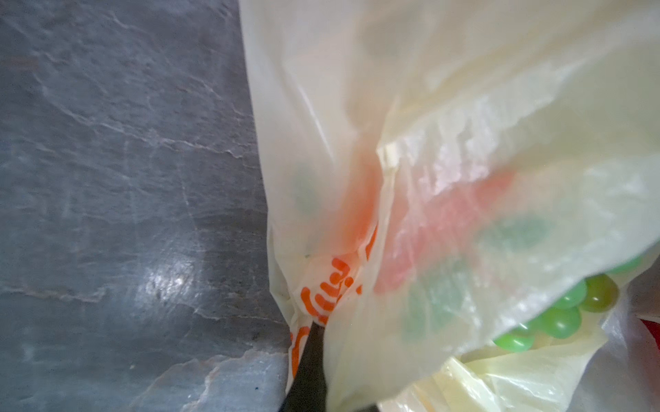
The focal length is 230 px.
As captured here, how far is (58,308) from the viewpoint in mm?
78

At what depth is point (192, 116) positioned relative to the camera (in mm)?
84

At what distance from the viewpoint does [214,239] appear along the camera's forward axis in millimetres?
91

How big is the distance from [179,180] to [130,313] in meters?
0.049

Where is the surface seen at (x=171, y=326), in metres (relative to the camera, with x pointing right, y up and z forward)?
(-0.061, -0.046, 0.089)

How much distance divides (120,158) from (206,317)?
6.3 centimetres

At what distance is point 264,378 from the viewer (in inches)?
4.07

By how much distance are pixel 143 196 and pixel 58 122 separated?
0.101 ft

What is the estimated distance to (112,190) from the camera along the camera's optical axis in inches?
3.10

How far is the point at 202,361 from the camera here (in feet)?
0.310

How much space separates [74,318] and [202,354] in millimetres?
44

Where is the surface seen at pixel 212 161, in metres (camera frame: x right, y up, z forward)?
(-0.044, 0.013, 0.087)

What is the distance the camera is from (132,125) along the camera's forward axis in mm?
79

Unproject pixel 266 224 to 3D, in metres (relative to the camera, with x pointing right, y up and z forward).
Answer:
(-0.026, -0.010, 0.096)

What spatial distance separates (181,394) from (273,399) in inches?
1.50

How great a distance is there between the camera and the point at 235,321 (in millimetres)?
97

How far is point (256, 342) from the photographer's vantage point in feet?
0.329
